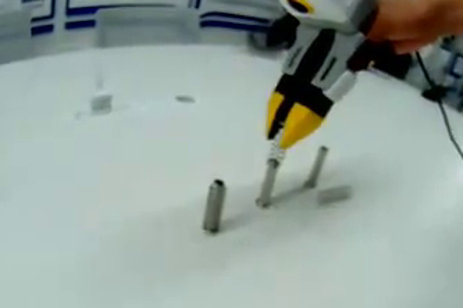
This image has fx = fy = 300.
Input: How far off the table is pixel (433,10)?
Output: It's 0.257 metres up.
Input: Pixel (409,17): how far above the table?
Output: It's 0.238 metres up.
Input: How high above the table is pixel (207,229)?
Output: Its height is 0.000 metres.
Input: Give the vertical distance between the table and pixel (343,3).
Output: Its height is 0.225 metres.
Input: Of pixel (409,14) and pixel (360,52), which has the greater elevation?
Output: Pixel (409,14) is higher.
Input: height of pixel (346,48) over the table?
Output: It's 0.187 metres up.
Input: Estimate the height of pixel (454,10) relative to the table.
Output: Its height is 0.269 metres.
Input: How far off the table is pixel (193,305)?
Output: It's 0.000 metres up.
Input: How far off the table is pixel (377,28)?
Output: It's 0.216 metres up.
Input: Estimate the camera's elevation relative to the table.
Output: It's 0.205 metres up.
